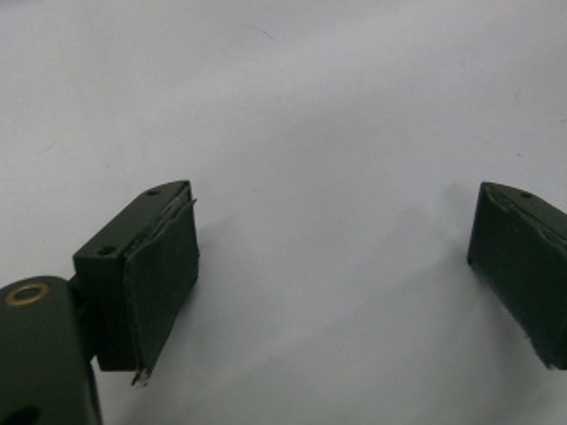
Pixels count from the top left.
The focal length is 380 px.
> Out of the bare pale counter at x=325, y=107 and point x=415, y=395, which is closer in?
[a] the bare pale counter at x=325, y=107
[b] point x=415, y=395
[b] point x=415, y=395
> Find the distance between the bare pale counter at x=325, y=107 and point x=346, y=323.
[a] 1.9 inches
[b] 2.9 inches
[b] 2.9 inches
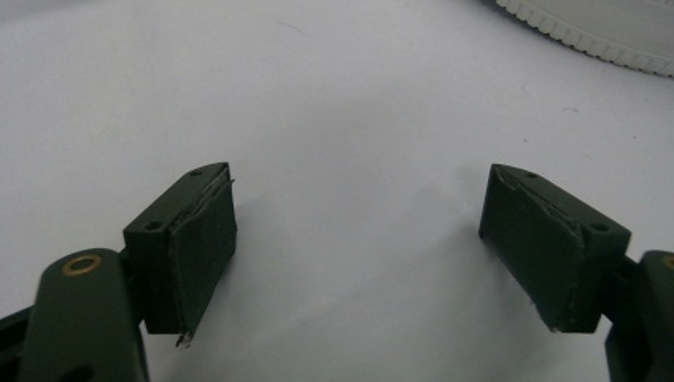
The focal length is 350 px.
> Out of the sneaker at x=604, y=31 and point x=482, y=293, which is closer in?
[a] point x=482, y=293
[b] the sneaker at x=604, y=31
[a] point x=482, y=293
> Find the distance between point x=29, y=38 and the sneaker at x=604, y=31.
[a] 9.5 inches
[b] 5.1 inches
[a] 9.5 inches
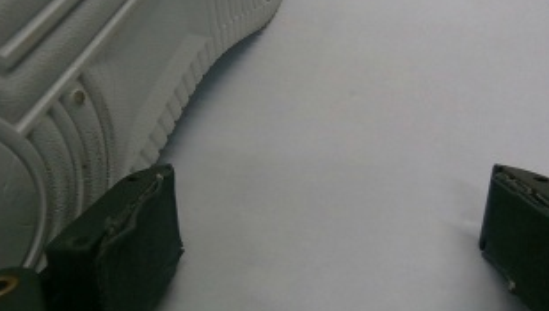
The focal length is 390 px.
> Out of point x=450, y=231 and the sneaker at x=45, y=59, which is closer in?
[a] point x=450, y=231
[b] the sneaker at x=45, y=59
[b] the sneaker at x=45, y=59
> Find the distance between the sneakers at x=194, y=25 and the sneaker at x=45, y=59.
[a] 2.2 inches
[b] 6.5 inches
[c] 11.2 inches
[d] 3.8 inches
[a] 2.2 inches
